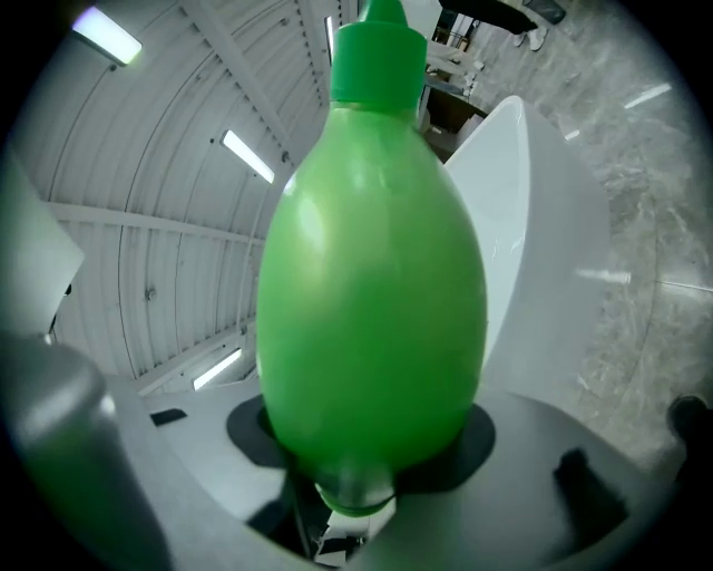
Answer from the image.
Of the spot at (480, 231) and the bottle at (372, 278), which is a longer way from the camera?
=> The spot at (480, 231), it's more distant.
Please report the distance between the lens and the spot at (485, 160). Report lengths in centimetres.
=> It's roughly 40.8 cm from the lens.
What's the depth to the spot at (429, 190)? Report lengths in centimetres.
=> I'd say 7.6 cm.
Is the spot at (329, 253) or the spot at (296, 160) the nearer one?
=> Pretty sure it's the spot at (329, 253).
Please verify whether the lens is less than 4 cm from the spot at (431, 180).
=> nope
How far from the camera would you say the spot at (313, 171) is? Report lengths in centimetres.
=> Estimated at 7.8 cm.
